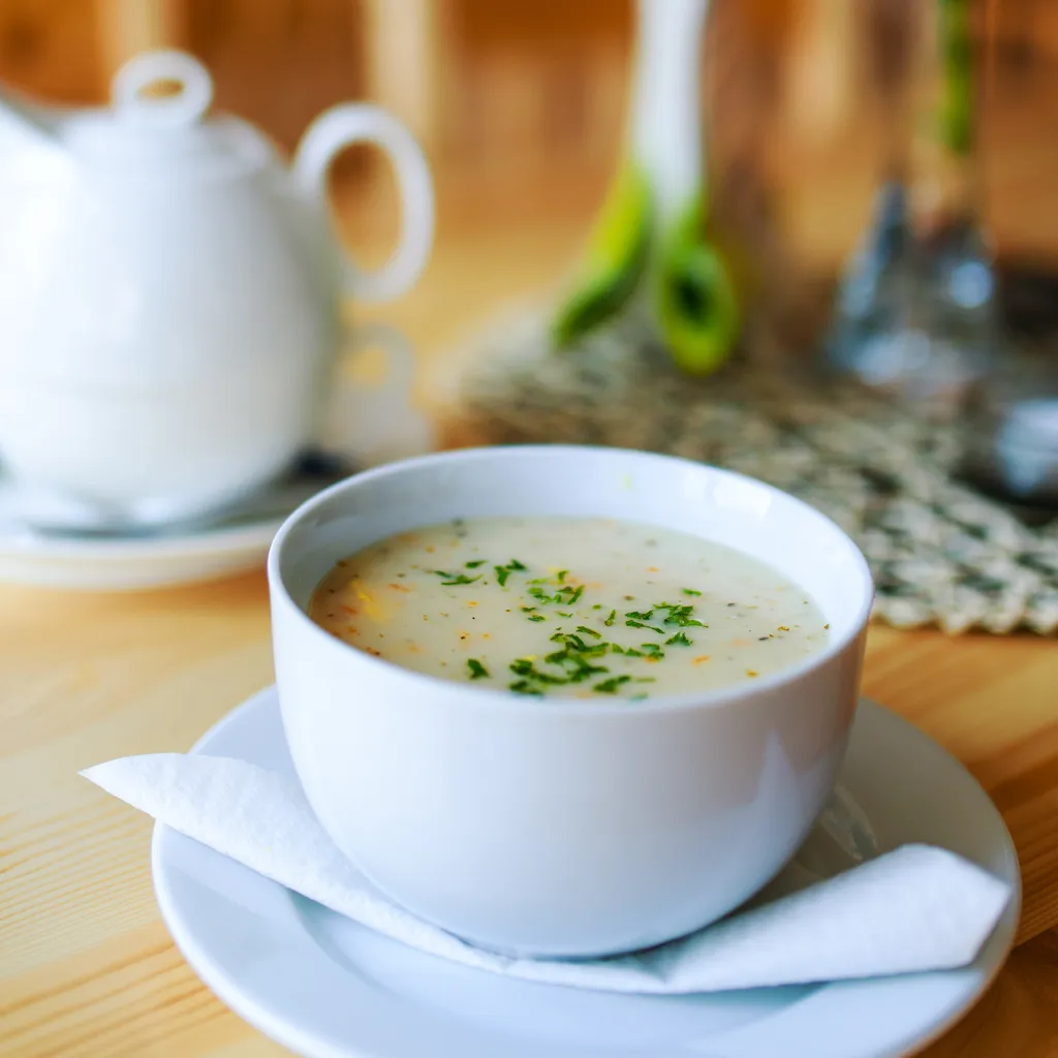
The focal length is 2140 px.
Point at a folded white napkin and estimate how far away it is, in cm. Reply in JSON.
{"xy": [716, 957], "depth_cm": 42.0}
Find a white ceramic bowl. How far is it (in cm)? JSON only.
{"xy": [565, 767], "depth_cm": 40.0}
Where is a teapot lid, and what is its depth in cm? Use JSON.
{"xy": [166, 125], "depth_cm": 63.7}
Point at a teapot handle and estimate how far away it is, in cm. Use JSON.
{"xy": [408, 187], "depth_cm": 69.0}
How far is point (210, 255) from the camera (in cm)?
61.4
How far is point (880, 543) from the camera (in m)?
0.634
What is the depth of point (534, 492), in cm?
52.2
